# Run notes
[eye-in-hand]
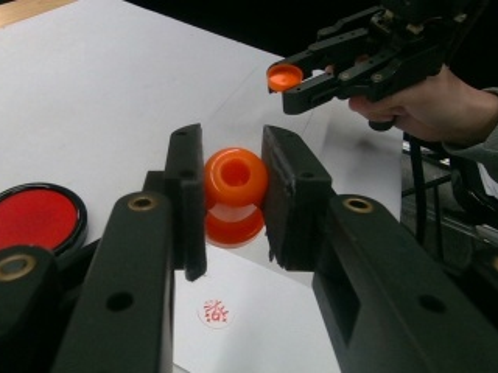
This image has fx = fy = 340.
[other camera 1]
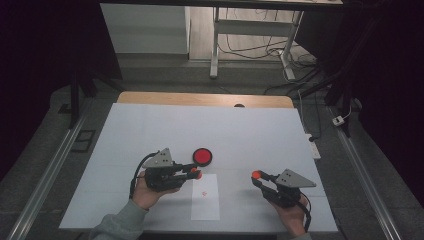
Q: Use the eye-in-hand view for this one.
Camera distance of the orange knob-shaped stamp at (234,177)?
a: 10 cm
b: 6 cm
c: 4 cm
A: a
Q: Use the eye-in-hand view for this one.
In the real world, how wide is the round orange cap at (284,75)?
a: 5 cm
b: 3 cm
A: b
